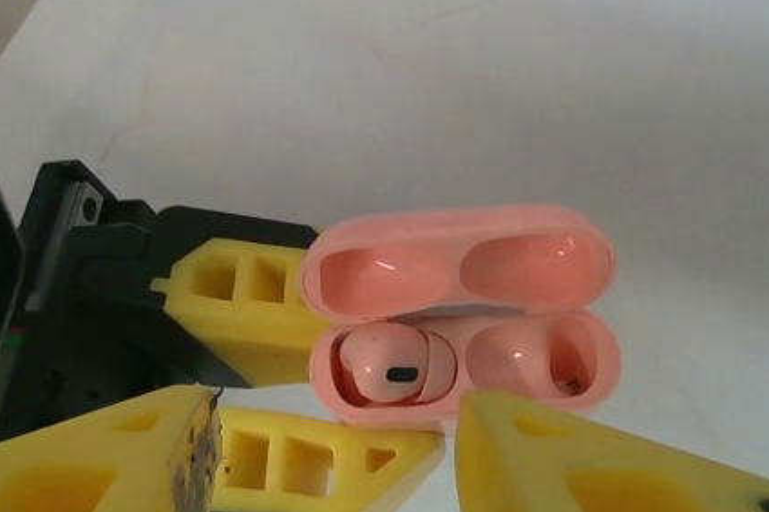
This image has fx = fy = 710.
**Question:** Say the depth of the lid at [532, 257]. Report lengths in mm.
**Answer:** approx. 138 mm

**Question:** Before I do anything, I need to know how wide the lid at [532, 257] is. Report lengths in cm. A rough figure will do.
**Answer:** approx. 2 cm

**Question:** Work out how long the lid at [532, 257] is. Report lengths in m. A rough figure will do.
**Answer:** approx. 0.06 m

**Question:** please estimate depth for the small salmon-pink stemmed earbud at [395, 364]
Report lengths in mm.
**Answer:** approx. 138 mm

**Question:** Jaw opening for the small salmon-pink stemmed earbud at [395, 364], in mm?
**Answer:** approx. 15 mm

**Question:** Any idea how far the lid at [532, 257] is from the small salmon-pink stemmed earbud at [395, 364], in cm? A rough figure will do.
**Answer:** approx. 3 cm

